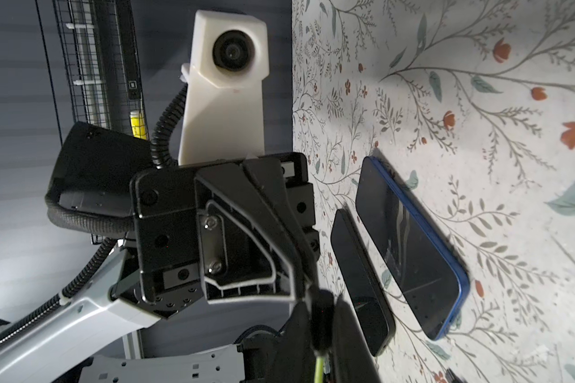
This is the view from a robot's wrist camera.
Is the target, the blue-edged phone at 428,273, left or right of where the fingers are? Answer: right
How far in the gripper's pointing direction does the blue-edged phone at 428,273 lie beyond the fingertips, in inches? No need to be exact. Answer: 4
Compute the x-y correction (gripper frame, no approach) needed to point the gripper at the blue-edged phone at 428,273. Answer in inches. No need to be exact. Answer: right by 3, then down by 3
